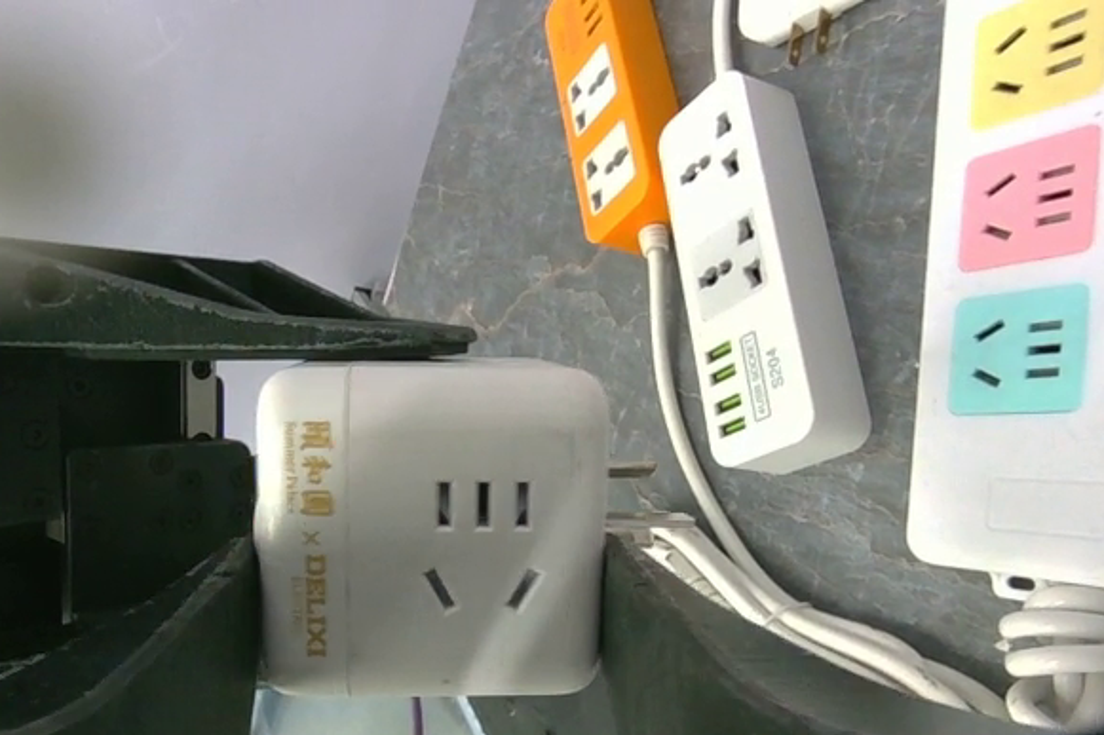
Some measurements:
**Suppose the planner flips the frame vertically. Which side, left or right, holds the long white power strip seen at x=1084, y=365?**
Right.

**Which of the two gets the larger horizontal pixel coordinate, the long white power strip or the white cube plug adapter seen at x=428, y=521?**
The long white power strip.

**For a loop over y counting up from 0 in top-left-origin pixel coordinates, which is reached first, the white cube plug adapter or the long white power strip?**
The long white power strip.

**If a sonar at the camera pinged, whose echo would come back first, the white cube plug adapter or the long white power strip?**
The white cube plug adapter.

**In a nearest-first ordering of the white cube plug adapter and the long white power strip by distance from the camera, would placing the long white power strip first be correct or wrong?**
Wrong.

